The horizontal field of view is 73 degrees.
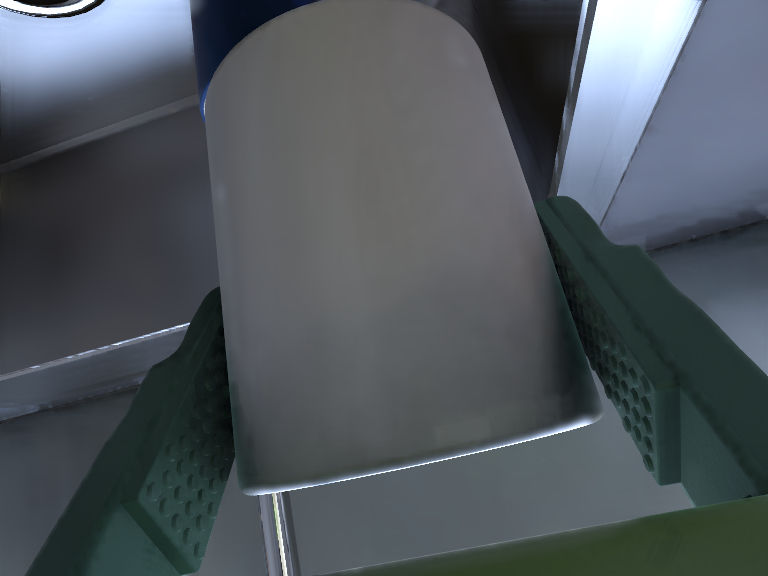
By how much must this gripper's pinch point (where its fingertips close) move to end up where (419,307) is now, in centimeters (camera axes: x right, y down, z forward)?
(0.4, 0.8, -6.0)

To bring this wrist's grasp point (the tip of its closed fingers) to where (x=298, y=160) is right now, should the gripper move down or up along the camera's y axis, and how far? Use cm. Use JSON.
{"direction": "up", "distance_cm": 1.9}

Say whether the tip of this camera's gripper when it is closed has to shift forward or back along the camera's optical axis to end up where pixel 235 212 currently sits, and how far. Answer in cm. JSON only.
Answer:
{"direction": "back", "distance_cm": 4.0}

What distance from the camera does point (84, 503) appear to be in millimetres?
83

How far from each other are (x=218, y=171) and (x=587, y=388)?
0.09 meters

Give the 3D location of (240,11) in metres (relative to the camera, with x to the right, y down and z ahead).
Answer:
(-0.071, -0.136, 0.256)

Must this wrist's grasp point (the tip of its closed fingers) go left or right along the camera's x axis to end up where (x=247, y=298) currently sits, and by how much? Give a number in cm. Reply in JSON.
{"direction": "left", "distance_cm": 2.8}

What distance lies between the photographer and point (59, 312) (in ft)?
1.29

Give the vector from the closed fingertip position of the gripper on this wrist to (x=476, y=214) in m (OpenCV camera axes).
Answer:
(0.015, -0.009, -0.050)

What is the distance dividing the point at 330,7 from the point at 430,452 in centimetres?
8.9

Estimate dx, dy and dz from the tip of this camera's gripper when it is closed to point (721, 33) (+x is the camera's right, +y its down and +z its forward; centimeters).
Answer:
(11.6, -8.4, 3.5)

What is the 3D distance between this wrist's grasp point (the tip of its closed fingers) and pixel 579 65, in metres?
0.10

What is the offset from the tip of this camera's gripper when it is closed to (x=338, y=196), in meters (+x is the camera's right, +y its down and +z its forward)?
(-0.010, -0.012, -0.052)

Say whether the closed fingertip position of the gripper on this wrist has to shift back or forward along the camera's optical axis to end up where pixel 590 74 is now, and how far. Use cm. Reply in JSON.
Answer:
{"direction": "forward", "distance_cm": 3.8}

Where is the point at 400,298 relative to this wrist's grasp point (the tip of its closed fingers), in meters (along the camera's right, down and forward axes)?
(0.001, 0.007, -0.059)

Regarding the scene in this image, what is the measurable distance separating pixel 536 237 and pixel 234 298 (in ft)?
0.20

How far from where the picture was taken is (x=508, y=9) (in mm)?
239

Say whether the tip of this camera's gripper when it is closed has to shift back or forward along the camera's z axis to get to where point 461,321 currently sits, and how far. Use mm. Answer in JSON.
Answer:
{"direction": "back", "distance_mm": 59}

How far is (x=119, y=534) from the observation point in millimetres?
81

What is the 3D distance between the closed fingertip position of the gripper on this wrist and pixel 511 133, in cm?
20.2
